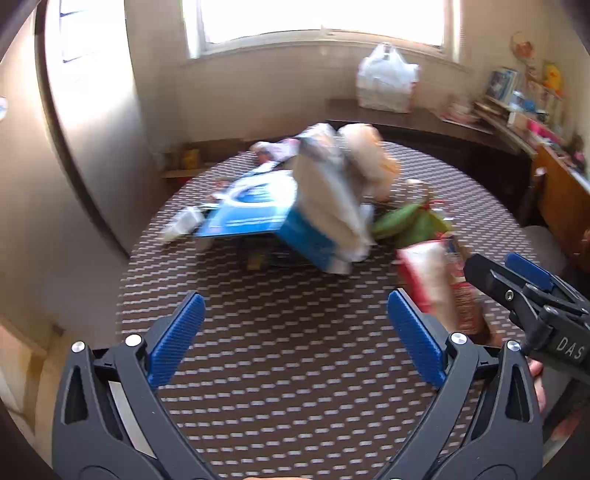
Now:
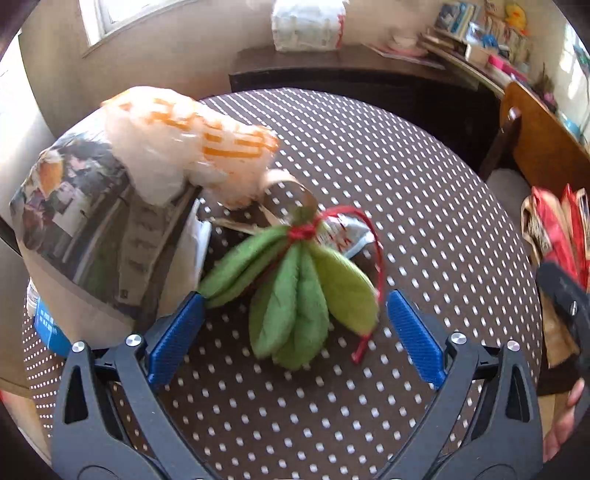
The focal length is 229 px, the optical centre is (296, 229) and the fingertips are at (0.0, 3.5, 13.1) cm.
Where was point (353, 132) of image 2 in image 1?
[412, 175]
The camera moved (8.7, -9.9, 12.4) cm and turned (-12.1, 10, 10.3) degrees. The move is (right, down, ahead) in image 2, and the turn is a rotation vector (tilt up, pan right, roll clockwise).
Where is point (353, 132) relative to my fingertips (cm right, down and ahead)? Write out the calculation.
Match in image 1: (412, 175)
Lens distortion: too large to triangulate
Depth ≈ 21.5 cm
Right of the camera ≈ 5.8 cm
Down from the camera ≈ -10.0 cm
From the fingertips = (right, down, depth) - fingertips = (5.8, -10.0, 21.5) - (0.0, 3.5, 13.1) = (5.8, -13.5, 8.4) cm
Is that point where the fingertips would close? no
